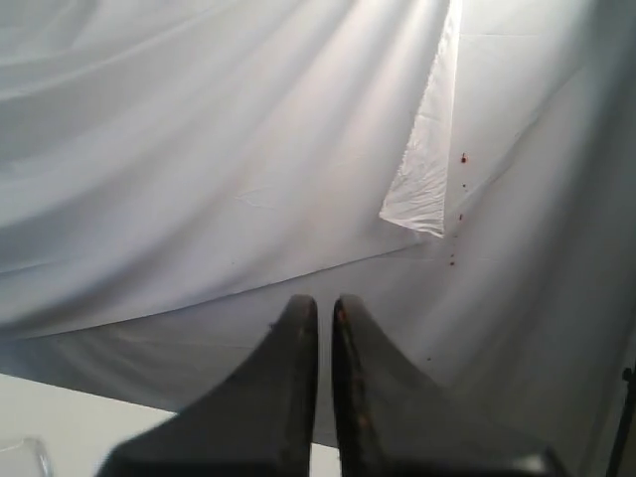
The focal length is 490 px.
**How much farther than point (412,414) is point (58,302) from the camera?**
1.18 m.

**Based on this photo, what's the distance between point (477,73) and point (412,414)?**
1.32 m.

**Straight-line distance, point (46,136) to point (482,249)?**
1.13 m.

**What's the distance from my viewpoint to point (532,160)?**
1.30 m.

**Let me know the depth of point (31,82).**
1.15 m.

